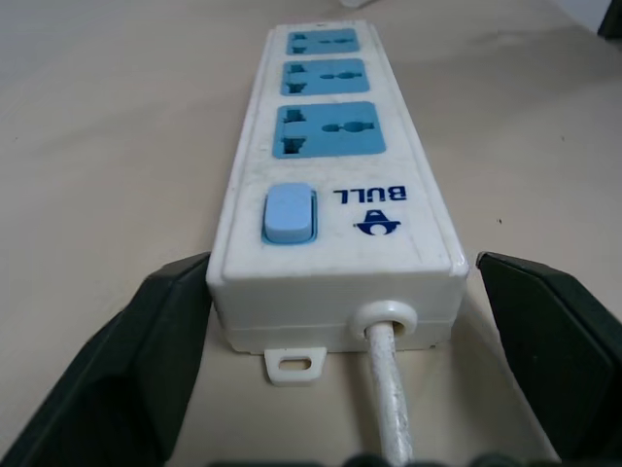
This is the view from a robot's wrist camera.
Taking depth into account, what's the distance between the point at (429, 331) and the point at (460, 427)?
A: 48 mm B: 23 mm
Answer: B
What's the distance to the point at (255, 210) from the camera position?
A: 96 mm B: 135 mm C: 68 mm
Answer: A
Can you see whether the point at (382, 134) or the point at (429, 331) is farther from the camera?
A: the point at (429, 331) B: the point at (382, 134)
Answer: B
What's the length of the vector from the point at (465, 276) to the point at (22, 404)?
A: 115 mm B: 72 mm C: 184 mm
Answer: A
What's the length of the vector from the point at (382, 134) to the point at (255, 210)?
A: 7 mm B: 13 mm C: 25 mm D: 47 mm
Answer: D
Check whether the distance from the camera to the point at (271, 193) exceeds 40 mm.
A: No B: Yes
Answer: B
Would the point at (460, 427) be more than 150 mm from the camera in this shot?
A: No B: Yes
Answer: A
